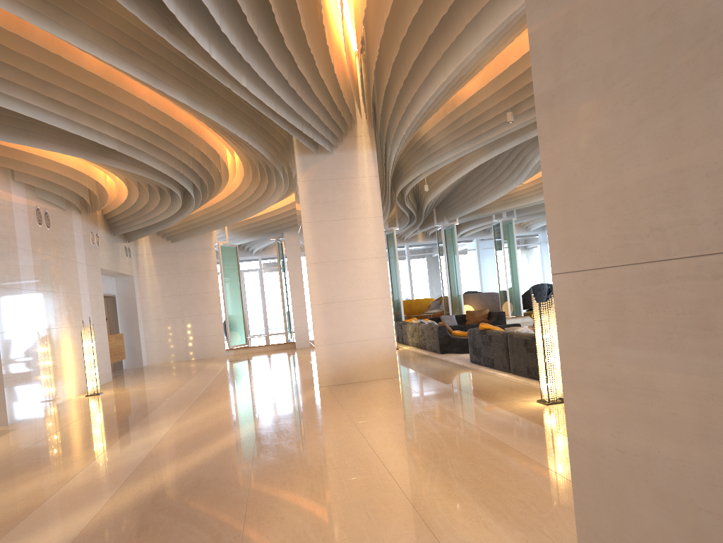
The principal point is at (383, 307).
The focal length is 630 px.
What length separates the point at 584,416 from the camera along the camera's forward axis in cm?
119

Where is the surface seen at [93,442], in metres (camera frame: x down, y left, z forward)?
(1.46, 3.14, 6.79)

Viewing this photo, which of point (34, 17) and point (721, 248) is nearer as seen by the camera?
point (721, 248)

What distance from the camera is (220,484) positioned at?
4.60 m

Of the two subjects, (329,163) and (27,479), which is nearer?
(27,479)

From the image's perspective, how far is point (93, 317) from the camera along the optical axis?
13456 millimetres

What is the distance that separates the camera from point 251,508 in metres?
3.98

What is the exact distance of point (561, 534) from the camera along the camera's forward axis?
306 centimetres

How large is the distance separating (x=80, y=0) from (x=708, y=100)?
5.38 m

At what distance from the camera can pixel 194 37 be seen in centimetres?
509

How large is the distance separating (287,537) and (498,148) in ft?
28.6

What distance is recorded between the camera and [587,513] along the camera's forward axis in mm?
1221

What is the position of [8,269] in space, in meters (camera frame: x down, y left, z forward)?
(-0.56, 5.58, 9.31)

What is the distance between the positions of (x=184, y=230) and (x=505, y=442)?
1446 centimetres

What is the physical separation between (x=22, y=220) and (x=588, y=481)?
11.0 meters

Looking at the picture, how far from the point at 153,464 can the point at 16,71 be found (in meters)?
4.01

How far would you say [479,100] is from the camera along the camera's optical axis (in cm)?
878

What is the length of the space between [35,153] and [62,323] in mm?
3358

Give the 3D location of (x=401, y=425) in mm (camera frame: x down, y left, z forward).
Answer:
(1138, -176, 6068)

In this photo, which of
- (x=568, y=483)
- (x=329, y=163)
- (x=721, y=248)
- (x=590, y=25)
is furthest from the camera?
(x=329, y=163)

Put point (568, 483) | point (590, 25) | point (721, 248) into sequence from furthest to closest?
point (568, 483)
point (590, 25)
point (721, 248)

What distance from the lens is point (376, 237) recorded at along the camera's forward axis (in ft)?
31.7
